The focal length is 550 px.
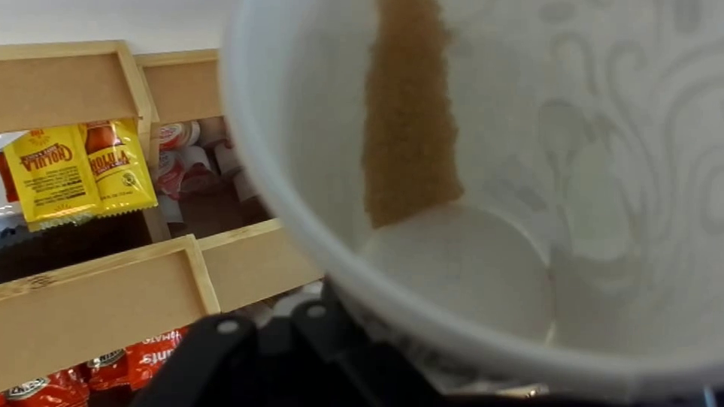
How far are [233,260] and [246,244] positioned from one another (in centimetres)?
1.4

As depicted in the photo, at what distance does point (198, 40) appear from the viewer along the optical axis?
0.38 metres

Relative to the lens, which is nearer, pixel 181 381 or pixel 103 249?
pixel 181 381

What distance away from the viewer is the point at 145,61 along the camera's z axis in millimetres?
364

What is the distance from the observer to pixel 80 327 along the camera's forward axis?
284mm

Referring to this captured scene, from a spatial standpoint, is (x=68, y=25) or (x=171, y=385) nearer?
(x=171, y=385)

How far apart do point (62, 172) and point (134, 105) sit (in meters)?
0.06

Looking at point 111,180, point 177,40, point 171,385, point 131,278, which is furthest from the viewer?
point 177,40

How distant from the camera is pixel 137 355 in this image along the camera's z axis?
309 mm

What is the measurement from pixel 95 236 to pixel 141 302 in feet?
0.36

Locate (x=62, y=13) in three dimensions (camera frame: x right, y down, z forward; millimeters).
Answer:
(-166, -106, 303)

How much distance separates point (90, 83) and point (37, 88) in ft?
0.09

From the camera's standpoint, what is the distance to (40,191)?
314 mm

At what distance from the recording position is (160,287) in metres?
0.31

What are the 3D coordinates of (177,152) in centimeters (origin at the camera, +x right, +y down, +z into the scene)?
(-14.8, -4.1, 43.9)

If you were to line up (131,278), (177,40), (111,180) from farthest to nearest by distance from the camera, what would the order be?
(177,40) → (111,180) → (131,278)

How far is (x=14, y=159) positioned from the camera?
0.31 m

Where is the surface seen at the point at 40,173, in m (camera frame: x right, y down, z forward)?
(-0.185, -0.018, 0.315)

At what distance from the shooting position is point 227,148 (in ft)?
1.54

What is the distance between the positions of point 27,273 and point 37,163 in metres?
0.11

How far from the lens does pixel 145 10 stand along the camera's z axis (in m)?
0.33

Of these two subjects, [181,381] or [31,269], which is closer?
[181,381]

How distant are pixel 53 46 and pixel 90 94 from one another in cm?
3.4
